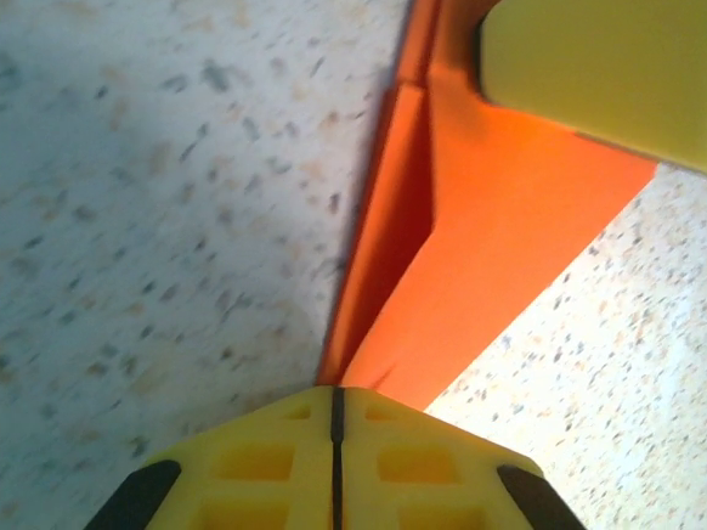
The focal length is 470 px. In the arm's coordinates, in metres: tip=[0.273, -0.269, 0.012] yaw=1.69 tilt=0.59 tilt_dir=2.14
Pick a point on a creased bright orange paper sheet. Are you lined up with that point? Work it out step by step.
Creased bright orange paper sheet: pixel (496, 232)
Where the gripper would land: (330, 404)
Gap right in the image ≈ 0.041 m
Gap up in the image ≈ 0.031 m
Image right, in the arm's axes = (cos(yaw), sin(yaw)) = (cos(1.69), sin(1.69)) = (-0.119, 0.993)
Image up, in the arm's axes = (-sin(yaw), cos(yaw)) = (-0.993, -0.119)
Move = gap right × image right + gap up × image up = 0.041 × (-0.119, 0.993) + 0.031 × (-0.993, -0.119) = (-0.036, 0.037) m
New position = tip + move = (0.273, -0.269) + (-0.036, 0.037) = (0.237, -0.232) m
Distance to move = √((-0.036)² + 0.037²) = 0.052 m
Lined up (within 0.02 m)? 0.052 ≥ 0.02, so no
